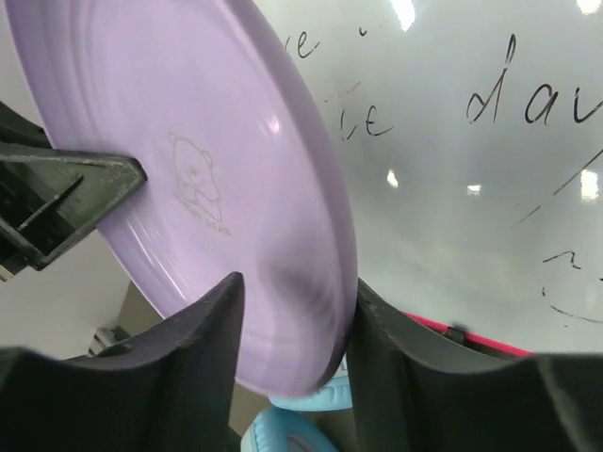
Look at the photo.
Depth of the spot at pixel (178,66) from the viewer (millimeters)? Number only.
129
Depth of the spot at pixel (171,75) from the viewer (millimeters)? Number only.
136
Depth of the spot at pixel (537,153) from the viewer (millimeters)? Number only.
197
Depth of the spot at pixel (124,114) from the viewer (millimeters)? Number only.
177
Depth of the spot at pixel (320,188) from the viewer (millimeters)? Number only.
87
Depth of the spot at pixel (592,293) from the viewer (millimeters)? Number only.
205
